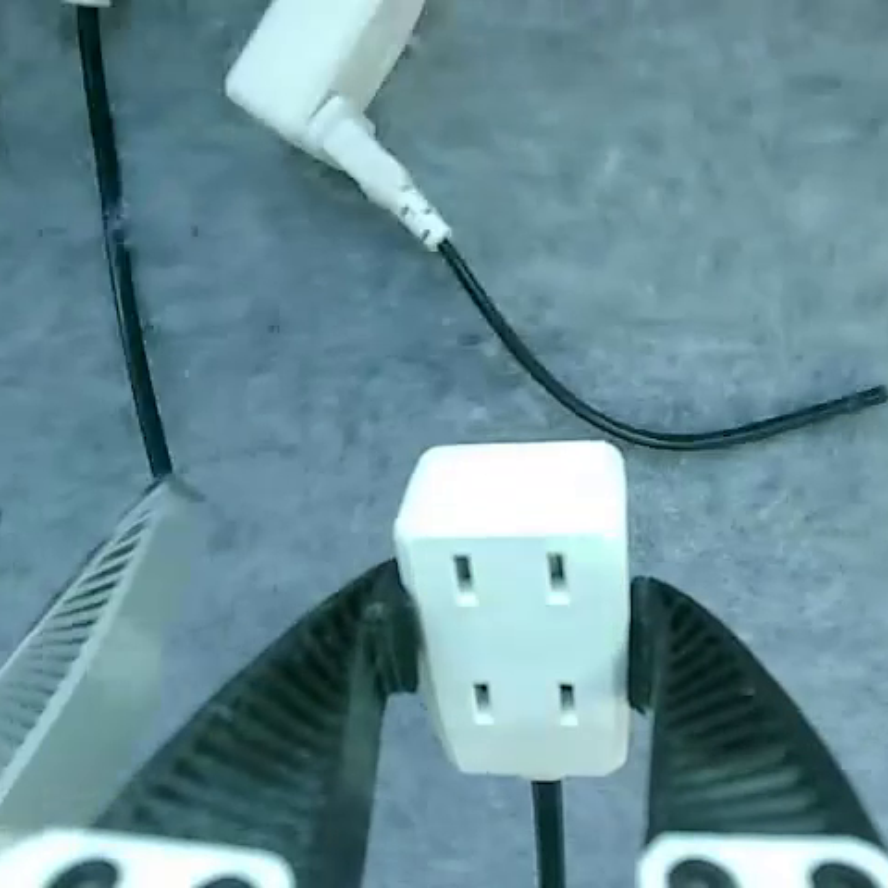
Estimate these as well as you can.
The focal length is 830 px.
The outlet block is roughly 3.0 cm across.
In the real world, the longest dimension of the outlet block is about 5.3 cm.
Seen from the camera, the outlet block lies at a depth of 12.0 cm.
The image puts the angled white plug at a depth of 19.5 cm.
